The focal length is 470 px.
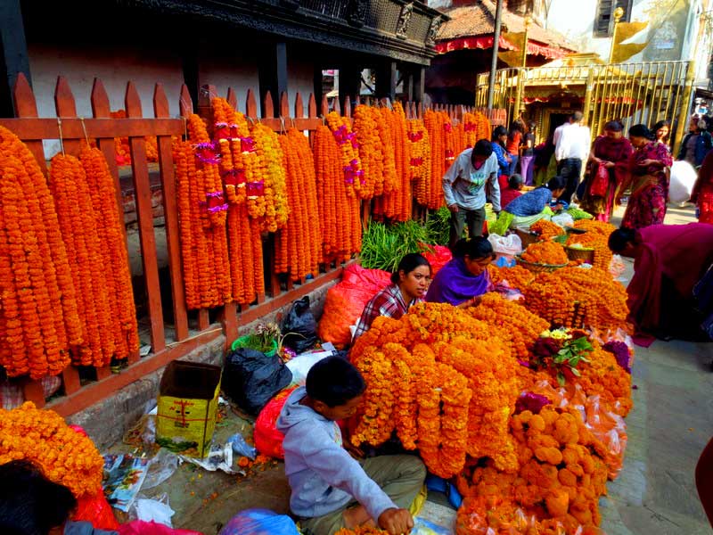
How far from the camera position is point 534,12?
56.5ft

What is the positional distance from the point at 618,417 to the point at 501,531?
1416mm

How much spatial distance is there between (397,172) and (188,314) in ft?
10.1

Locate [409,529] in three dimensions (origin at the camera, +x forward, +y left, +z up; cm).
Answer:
(184, -21, -102)

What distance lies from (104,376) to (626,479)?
3.30m

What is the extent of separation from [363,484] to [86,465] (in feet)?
4.09

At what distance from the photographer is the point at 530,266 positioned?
5.37m

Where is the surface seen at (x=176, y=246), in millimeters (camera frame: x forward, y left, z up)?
(3359, 1280, 149)

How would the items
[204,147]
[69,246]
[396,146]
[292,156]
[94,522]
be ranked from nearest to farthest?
[94,522] < [69,246] < [204,147] < [292,156] < [396,146]

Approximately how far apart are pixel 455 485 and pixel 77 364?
2.31m

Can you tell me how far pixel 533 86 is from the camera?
13.1 metres

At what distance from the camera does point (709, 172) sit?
20.4 feet

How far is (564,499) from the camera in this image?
2400 millimetres

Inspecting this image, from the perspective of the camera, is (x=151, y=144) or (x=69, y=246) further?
(x=151, y=144)

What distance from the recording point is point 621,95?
1196cm

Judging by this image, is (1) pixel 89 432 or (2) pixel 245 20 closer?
(1) pixel 89 432

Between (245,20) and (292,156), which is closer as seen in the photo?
(292,156)

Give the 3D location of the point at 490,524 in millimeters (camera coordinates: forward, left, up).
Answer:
(2373, -672, -1288)

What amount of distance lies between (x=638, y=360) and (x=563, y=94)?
10.9 meters

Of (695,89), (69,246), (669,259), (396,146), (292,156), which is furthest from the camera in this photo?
(695,89)

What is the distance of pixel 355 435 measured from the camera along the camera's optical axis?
266 cm

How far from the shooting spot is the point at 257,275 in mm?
3893

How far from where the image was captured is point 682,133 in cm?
1227
